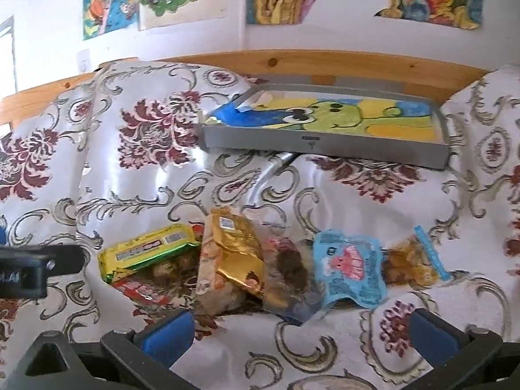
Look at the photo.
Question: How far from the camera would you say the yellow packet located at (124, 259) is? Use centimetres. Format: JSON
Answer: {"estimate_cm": 30.0}

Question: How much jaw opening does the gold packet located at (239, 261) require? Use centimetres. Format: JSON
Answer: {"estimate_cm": 3.8}

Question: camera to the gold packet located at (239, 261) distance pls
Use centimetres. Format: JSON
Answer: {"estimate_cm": 26.7}

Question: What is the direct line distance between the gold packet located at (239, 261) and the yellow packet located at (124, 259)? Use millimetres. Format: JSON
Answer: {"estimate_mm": 133}

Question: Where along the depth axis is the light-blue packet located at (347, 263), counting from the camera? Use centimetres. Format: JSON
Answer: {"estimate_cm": 29.0}

